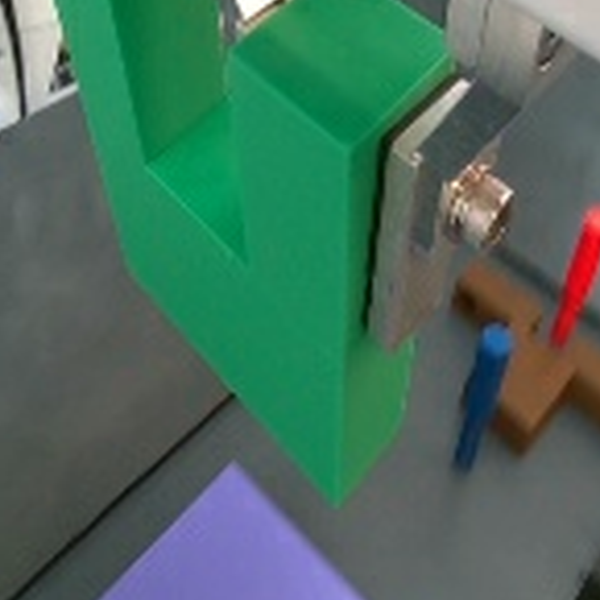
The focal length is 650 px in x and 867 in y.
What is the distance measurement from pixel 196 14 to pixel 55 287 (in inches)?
12.61

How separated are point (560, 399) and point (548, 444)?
1.25 inches

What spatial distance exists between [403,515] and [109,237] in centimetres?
26.5

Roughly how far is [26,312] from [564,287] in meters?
0.432

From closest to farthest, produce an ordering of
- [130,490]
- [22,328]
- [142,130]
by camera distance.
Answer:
[142,130]
[22,328]
[130,490]

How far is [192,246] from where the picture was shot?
17.7 cm

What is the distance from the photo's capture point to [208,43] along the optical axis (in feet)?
0.578

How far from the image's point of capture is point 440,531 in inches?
18.40

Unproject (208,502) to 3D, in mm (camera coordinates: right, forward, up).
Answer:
(-58, 408, -97)

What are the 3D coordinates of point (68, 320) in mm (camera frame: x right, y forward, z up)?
(-162, 454, -11)

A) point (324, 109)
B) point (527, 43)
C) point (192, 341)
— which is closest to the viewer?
point (527, 43)

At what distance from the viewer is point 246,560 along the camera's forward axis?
0.385m

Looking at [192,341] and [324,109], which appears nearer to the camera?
[324,109]

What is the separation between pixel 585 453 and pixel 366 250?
0.458 m

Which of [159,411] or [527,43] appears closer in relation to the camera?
[527,43]

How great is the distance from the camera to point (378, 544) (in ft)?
1.505

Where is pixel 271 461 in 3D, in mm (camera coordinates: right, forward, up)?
(-22, 497, -94)

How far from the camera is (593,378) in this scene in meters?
0.523

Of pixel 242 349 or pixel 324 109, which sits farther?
pixel 242 349

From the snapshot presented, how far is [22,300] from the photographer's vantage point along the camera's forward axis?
43.9 centimetres

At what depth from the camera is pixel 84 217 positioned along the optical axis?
0.467 meters

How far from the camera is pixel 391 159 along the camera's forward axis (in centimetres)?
11.5

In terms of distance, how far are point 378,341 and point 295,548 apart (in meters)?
0.276
